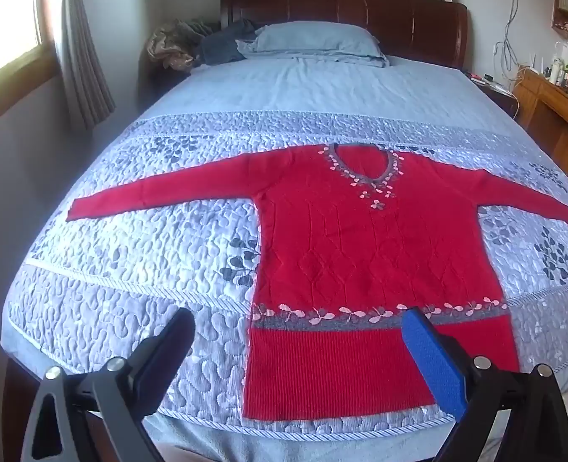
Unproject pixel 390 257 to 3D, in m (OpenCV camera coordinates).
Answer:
(0.163, 0.041, 0.371)

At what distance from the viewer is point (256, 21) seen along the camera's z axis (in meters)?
1.347

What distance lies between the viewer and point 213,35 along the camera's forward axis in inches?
47.42

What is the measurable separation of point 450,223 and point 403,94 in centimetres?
74.2

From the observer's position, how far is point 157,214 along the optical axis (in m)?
0.446

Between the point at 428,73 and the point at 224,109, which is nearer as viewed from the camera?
the point at 224,109

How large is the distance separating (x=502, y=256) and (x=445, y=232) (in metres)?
0.135

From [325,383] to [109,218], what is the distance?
488 mm

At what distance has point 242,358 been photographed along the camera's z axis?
0.276 metres

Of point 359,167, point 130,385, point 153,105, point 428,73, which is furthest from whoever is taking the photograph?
point 428,73

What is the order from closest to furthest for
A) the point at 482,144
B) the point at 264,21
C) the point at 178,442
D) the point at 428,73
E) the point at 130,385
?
the point at 130,385, the point at 178,442, the point at 482,144, the point at 428,73, the point at 264,21

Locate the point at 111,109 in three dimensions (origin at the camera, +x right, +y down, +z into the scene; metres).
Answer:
(-0.873, -0.605, 0.971)

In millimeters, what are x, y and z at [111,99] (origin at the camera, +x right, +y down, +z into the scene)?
(-875, -658, 952)

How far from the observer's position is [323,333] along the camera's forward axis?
0.967 feet

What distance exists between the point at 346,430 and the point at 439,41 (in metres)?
2.173

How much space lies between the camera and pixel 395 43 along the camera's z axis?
133.0 cm

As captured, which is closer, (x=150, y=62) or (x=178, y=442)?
(x=178, y=442)

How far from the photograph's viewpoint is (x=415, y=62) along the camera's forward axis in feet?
4.222

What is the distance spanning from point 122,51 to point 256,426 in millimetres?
1898

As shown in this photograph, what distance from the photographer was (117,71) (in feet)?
3.667

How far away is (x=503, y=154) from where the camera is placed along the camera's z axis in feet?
1.918

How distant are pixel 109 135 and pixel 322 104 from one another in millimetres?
1252

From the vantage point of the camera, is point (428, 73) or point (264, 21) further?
point (264, 21)
